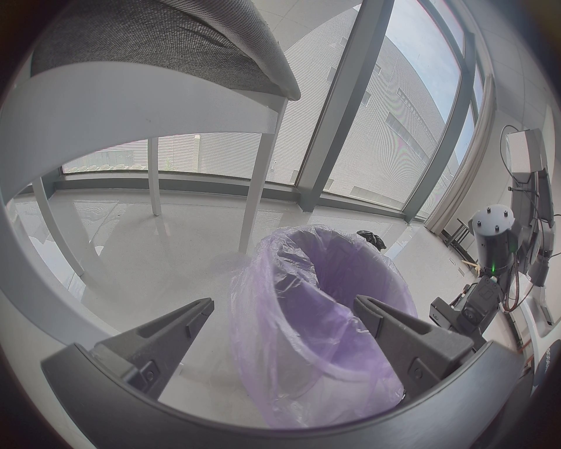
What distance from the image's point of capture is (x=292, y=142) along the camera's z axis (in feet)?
2.23

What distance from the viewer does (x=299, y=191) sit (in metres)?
0.79

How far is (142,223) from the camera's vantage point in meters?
0.40

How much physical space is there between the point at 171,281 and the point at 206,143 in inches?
22.75

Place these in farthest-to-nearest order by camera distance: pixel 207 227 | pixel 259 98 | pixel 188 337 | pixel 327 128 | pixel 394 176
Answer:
pixel 394 176 → pixel 327 128 → pixel 207 227 → pixel 259 98 → pixel 188 337

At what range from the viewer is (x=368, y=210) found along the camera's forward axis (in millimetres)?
1059

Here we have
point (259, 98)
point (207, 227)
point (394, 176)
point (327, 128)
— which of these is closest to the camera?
point (259, 98)

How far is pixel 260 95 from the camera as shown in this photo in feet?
0.65

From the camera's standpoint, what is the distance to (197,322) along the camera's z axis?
0.07 meters

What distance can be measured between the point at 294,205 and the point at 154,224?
24.93 inches

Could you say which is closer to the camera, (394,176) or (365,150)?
(365,150)

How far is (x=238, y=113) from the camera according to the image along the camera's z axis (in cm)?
12.3

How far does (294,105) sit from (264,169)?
51.3 cm

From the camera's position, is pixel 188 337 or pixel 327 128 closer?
pixel 188 337

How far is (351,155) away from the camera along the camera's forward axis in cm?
80.1

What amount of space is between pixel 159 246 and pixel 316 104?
841 millimetres

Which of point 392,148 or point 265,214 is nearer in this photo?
point 265,214

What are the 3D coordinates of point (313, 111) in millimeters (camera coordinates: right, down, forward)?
(161, -531, 600)

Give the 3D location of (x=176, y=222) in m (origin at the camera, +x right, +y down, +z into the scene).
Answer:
(-0.358, -0.008, 0.465)

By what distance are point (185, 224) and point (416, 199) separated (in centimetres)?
195.4

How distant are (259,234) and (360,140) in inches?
31.15

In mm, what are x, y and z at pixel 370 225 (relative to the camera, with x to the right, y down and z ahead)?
(586, 0, 894)

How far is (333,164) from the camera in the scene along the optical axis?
2.057 ft
